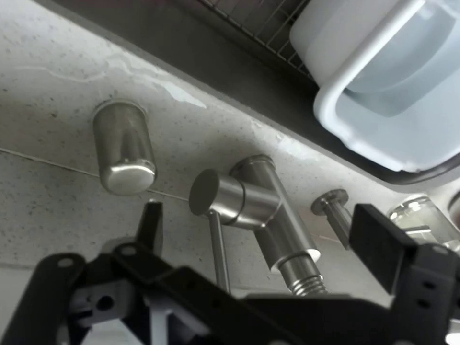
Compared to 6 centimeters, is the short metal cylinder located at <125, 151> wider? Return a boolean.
False
